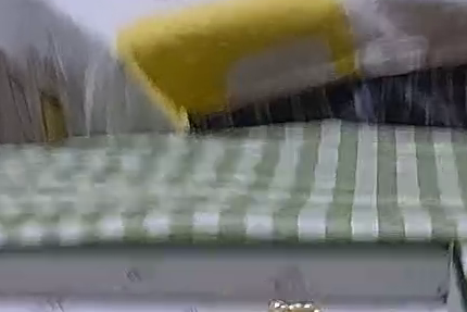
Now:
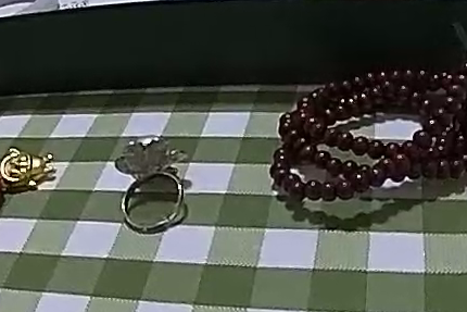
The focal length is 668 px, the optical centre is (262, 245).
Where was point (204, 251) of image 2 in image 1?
out of view
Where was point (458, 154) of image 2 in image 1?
out of view
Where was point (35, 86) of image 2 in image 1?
out of view
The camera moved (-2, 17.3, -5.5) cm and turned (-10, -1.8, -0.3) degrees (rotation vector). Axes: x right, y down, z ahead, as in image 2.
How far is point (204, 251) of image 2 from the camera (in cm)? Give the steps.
Same point in image 1: out of view, so can't triangulate
Estimated depth ~ 17.9 cm
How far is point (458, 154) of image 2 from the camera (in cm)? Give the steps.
Same point in image 1: out of view, so can't triangulate
Estimated depth ~ 18.8 cm
